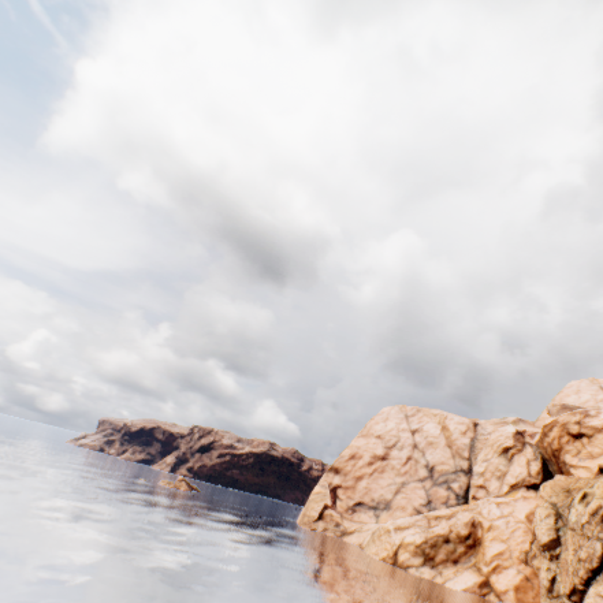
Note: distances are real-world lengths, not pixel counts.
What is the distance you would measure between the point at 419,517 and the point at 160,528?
35124 mm

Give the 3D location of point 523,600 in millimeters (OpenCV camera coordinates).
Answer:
(23643, 31991, 43031)

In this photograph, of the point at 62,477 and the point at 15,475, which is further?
the point at 62,477

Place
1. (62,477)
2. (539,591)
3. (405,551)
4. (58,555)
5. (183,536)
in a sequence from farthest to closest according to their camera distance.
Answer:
(62,477) > (405,551) > (539,591) > (183,536) > (58,555)

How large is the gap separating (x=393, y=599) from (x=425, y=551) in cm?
2045

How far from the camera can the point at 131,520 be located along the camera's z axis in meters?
42.4

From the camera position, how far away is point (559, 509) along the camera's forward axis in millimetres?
42004

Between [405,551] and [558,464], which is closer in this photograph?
[405,551]

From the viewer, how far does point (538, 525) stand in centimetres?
4100

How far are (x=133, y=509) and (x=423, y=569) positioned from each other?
34.4 m

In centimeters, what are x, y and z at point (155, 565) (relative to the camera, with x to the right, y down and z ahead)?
(-937, 1737, 2857)

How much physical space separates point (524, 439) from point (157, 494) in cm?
5834

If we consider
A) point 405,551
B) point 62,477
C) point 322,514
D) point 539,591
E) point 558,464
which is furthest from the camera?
point 322,514

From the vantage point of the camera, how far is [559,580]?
3791 centimetres

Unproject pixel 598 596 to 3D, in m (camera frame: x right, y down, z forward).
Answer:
(24.31, 24.26, 32.60)

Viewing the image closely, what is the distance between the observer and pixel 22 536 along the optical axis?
93.3 feet

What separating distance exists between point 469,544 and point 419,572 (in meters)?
7.38

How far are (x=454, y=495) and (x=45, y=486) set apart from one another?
62.1m

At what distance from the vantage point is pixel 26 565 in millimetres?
23280

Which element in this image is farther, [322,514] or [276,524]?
[322,514]

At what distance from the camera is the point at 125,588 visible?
23019 millimetres

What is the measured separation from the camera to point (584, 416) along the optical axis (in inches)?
2288

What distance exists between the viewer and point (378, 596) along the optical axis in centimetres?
3377
